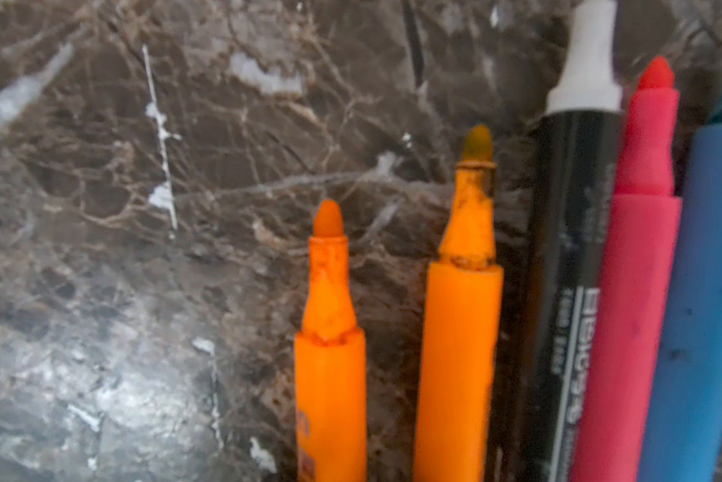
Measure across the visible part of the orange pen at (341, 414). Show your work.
True span ≈ 1.4 cm
Opposite edges: (296, 415), (366, 414)
Apparent span = √((366 − 296)² + (415 − 414)²) = 70 px
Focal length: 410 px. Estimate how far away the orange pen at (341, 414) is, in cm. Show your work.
Depth = focal length × true span ÷ apparent span = 410 × 1.4 ÷ 70 = 8.2 cm
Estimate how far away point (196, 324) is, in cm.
9.3
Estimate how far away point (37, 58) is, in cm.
8.3
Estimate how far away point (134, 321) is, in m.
0.09
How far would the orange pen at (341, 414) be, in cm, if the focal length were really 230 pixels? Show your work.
Depth = focal length × true span ÷ apparent span = 230 × 1.4 ÷ 70 = 4.6 cm
